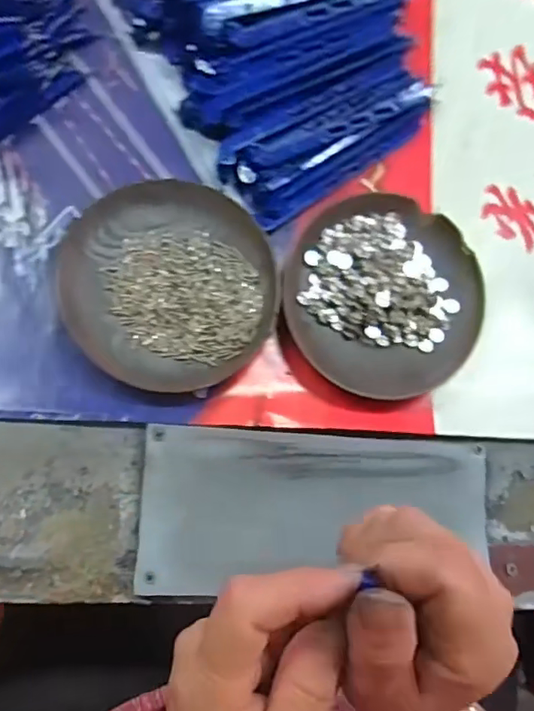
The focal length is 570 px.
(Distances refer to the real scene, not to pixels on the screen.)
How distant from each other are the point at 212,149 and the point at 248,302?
0.096 m

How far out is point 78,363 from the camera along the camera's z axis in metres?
0.315

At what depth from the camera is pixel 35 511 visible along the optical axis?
291 mm

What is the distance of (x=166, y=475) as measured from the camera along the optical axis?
0.998 feet

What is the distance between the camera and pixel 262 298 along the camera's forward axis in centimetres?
33.4

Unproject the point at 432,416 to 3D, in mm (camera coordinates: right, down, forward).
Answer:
(95, 42, 343)

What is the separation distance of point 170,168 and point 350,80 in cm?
11.4

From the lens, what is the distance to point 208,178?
0.364m

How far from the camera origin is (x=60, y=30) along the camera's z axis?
36.8 centimetres

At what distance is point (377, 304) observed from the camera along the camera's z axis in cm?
34.0

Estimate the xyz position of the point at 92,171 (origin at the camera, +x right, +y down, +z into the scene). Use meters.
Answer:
(-0.103, -0.097, 0.354)

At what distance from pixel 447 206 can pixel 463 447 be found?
149mm

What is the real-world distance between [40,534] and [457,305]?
0.270 metres

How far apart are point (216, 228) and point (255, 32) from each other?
0.105 m

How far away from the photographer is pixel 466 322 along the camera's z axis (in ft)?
1.151

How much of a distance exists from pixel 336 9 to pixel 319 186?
92 millimetres

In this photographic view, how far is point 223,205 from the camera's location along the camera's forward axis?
34.9cm

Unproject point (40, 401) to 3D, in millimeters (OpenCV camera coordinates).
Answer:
(-126, 30, 307)
